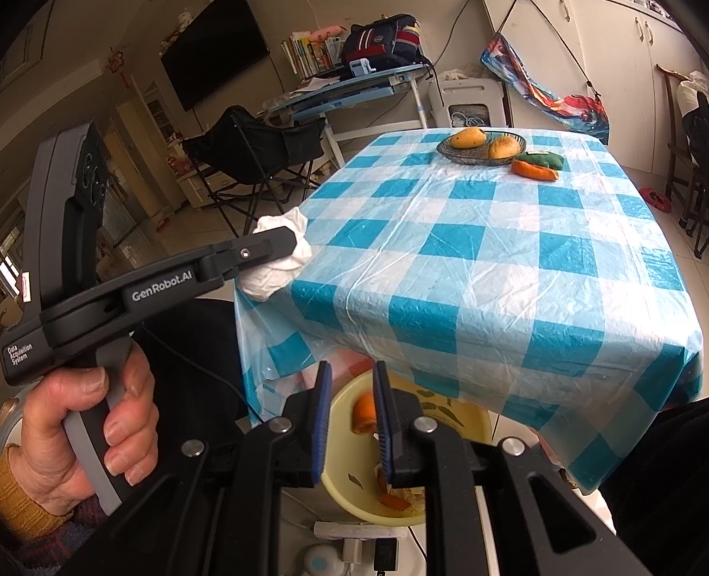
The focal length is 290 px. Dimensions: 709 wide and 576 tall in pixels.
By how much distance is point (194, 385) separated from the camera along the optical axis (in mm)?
270

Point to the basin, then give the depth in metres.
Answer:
[464,422], 0.385 metres

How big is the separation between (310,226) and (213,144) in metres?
0.998

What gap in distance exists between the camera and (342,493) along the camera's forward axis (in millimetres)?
272

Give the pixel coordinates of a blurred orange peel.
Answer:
[365,413]

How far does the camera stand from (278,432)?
2.84 inches

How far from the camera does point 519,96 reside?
907 mm

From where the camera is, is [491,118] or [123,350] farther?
[491,118]

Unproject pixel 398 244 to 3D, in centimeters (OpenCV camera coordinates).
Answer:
(4.3, -4.3, 27.5)

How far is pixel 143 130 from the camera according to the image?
2.638 m

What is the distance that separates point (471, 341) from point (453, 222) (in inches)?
5.39

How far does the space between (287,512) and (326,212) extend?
0.557 m

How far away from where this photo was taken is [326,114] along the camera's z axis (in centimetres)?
157.6

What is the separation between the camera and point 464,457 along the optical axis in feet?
0.200

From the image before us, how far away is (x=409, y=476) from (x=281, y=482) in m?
0.035

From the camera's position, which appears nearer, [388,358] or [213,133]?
[388,358]

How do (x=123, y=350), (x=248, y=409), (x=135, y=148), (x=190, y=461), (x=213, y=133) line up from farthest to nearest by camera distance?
1. (x=135, y=148)
2. (x=213, y=133)
3. (x=248, y=409)
4. (x=123, y=350)
5. (x=190, y=461)

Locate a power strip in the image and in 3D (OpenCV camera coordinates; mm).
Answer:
[358,531], at (8, 416, 356)

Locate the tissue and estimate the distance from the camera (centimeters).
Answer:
(279, 264), 17.1 centimeters

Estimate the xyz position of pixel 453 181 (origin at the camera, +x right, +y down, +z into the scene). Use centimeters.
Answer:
(13.2, -14.3, 34.6)

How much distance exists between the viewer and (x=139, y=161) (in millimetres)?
3077
